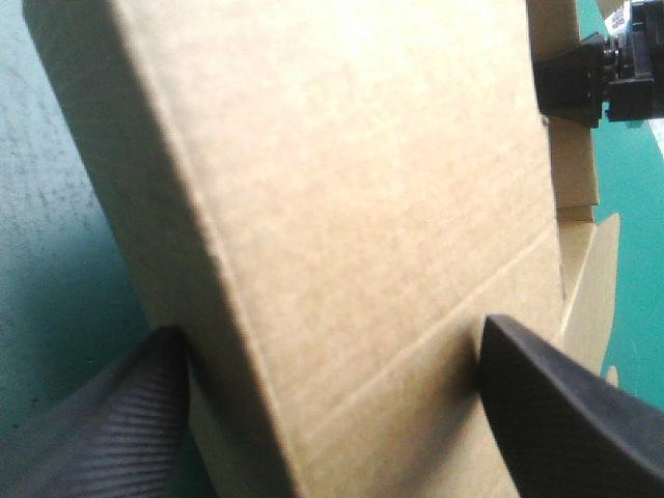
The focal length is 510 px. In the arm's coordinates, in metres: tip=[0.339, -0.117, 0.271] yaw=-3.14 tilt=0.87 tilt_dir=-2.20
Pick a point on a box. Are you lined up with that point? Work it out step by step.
Box: pixel (322, 173)
Going straight down, the gripper lands at: (334, 357)
Offset right in the picture ≈ -0.022 m
Offset up in the picture ≈ 0.031 m
Picture right, in the arm's axes = (cos(yaw), sin(yaw)) = (cos(-3.14), sin(-3.14)) = (-1.000, -0.002)
Picture up, in the arm's axes = (-sin(yaw), cos(yaw)) = (0.002, -1.000)
Move = offset right * picture right + offset up * picture up = -0.022 * (-1.000, -0.002) + 0.031 * (0.002, -1.000) = (0.022, -0.031) m
New position = tip + move = (0.339, -0.117) + (0.022, -0.031) = (0.361, -0.148) m
Length of the move = sqrt(0.022^2 + (-0.031)^2) = 0.038 m
Lined up (within 0.02 m)? 0.038 >= 0.02, so no
